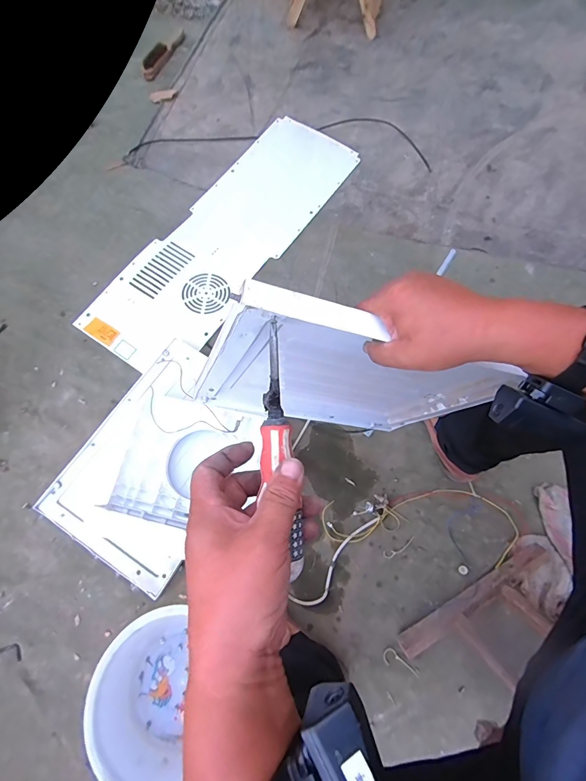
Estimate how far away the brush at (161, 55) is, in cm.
111.5
